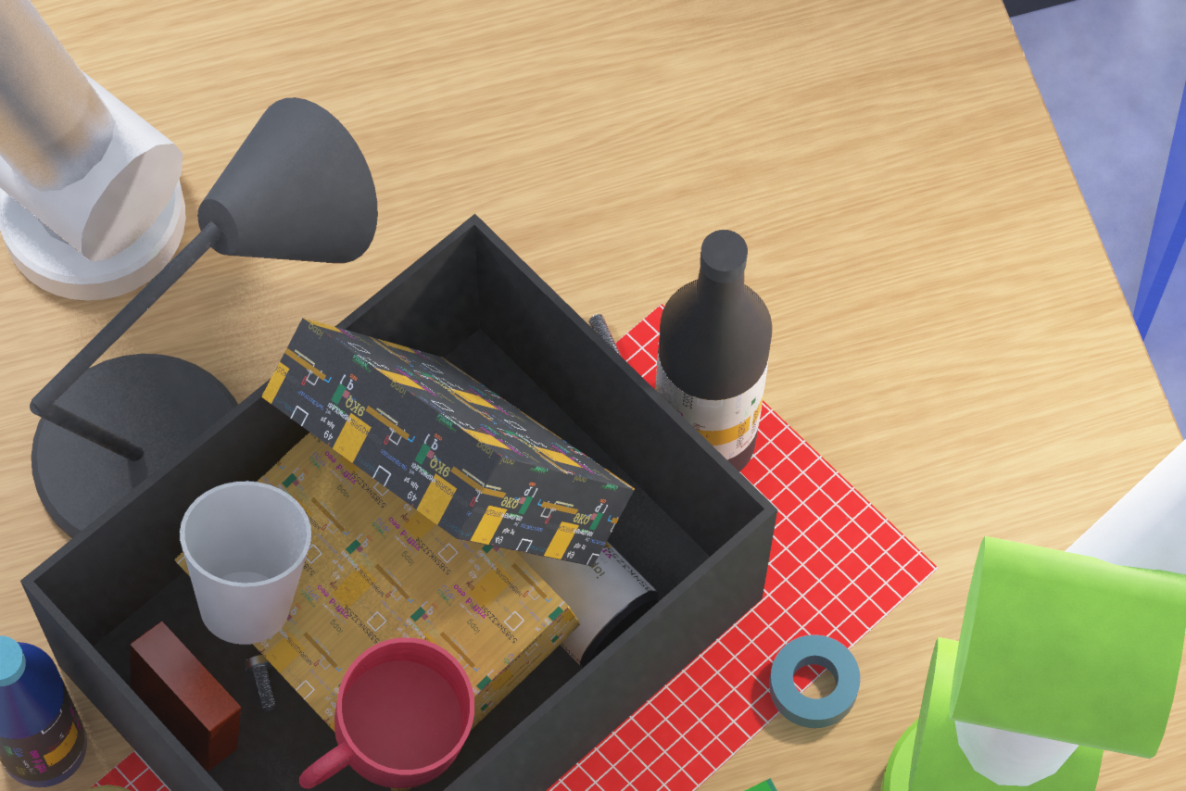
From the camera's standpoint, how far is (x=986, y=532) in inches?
87.20

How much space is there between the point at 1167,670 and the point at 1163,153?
1.848 m

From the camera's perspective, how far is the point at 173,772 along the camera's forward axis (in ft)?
6.719

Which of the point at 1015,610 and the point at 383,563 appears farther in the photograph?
the point at 383,563

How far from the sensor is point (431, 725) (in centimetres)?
203.8

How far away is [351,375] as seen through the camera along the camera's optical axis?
201.3 cm

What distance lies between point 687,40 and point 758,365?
40.3cm

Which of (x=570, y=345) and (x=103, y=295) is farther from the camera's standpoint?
(x=103, y=295)

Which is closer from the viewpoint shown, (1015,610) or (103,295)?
(1015,610)

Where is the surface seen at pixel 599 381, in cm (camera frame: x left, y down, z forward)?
(-0.5, -1.0, 213.2)

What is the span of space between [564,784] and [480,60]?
1.910ft

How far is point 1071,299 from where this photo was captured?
2.292 m

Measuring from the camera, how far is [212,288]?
7.508 ft

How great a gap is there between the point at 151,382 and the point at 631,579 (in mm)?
390

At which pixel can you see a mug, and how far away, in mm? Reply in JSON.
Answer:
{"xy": [398, 715], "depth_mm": 2037}

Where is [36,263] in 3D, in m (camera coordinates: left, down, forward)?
(0.408, -0.097, 2.256)

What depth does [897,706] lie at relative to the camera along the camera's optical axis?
85.06 inches

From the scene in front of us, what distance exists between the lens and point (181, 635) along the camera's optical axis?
2.173m
